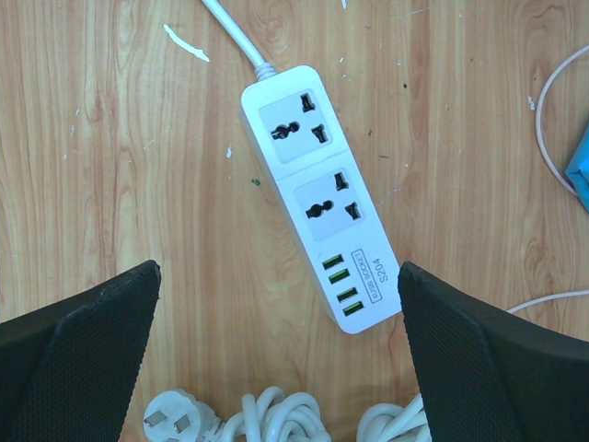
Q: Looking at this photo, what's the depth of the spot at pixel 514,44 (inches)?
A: 11.0 inches.
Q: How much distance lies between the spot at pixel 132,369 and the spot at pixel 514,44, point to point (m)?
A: 0.312 metres.
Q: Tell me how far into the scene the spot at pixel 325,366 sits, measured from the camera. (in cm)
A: 26.9 centimetres.
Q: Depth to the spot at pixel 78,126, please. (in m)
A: 0.237 metres.
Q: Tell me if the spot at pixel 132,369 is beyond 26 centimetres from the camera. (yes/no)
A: No.
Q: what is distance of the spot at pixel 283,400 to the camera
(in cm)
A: 23.2 centimetres.
